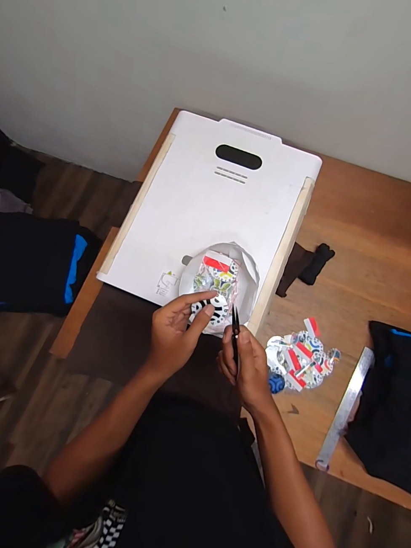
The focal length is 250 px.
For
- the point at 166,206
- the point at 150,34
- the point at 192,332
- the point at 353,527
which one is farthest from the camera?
the point at 150,34

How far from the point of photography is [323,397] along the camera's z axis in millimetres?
687

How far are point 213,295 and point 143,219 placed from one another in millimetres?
347

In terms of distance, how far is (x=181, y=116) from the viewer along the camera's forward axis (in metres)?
0.68

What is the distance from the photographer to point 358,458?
653 millimetres

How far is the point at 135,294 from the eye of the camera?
0.59m

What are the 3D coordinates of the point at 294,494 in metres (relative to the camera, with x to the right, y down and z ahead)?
(0.127, 0.316, 0.365)

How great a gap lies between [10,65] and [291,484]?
2247 mm

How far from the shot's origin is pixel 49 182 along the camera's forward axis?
1.75m

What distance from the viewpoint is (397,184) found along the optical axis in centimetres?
81.6

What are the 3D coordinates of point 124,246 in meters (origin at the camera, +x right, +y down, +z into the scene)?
(-0.197, -0.067, 0.615)

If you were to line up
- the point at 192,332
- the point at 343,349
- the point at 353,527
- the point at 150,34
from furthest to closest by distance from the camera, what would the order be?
1. the point at 150,34
2. the point at 353,527
3. the point at 343,349
4. the point at 192,332

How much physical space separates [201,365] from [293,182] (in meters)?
0.56

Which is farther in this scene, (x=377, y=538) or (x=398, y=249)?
(x=377, y=538)

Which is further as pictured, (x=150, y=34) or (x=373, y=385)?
(x=150, y=34)

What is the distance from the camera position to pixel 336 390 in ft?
2.27

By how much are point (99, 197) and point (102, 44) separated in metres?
0.89

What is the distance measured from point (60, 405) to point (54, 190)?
1.36m

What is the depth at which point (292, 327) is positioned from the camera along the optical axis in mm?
730

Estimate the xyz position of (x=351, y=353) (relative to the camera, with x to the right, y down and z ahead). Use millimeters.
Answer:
(409, 223, 712)

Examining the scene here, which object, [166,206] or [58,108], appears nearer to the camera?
[166,206]

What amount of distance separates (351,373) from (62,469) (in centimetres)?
69.8

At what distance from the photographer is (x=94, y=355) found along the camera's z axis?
0.67 metres
